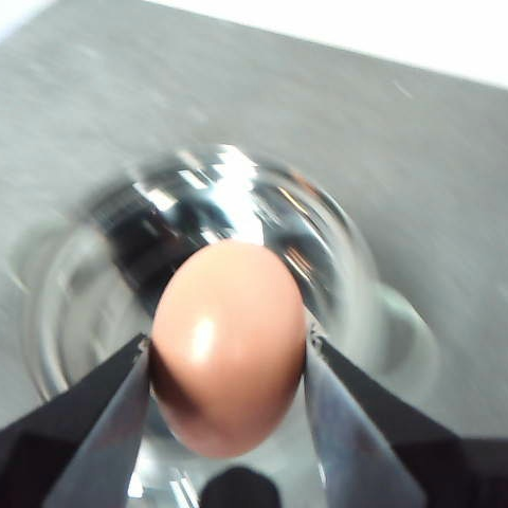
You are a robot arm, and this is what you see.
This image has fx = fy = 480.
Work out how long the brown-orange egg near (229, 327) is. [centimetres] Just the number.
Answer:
5.6
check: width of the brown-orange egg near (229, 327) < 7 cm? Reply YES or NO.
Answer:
YES
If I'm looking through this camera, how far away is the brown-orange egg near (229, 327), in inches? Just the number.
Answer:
4.3
